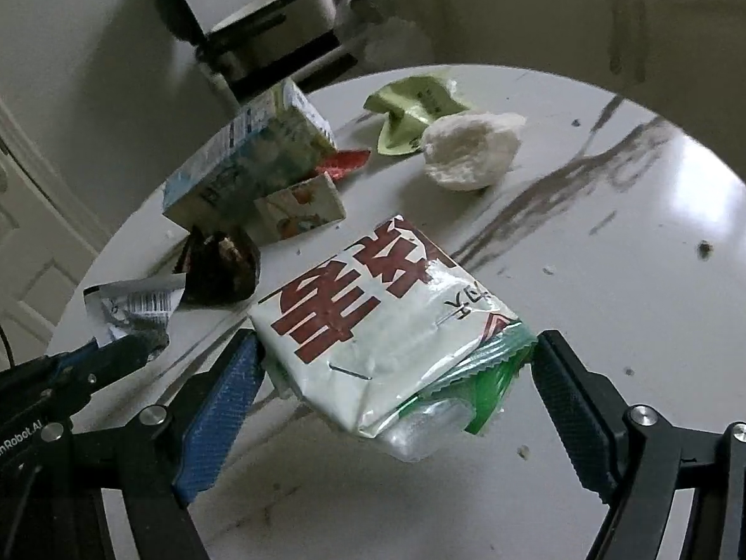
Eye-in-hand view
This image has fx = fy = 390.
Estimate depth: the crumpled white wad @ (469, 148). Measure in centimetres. ~20 cm
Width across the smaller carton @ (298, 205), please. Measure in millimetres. ~30 mm
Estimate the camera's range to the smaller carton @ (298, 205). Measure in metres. ~0.23 m
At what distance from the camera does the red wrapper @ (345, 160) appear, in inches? ~10 in
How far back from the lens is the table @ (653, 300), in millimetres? ~142 mm
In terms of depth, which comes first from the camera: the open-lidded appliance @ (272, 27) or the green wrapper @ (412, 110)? the green wrapper
